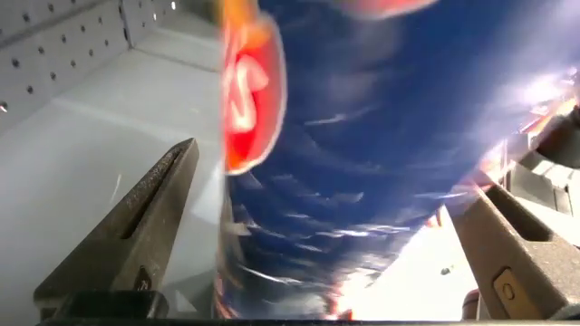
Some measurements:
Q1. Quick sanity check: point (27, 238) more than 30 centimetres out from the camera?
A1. Nope.

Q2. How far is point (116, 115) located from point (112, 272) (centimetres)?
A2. 21.0 centimetres.

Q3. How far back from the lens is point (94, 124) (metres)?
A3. 0.230 metres.

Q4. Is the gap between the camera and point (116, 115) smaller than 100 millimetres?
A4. Nope.

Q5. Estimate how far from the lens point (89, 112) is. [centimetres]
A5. 23.8 centimetres.

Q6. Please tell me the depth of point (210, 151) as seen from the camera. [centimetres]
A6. 24.3 centimetres.

